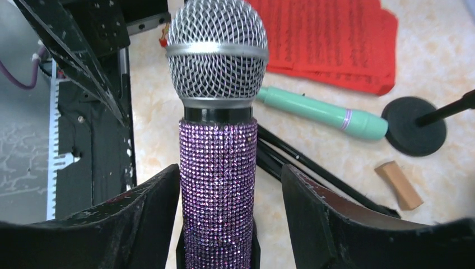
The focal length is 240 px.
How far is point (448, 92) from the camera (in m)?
0.45
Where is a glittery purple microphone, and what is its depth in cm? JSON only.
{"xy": [217, 49], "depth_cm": 9.7}
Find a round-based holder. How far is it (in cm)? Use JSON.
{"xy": [418, 140], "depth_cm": 40.5}
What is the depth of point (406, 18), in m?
0.49
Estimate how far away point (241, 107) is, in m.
0.11
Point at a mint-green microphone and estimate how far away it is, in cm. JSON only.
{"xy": [362, 124], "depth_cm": 38.2}
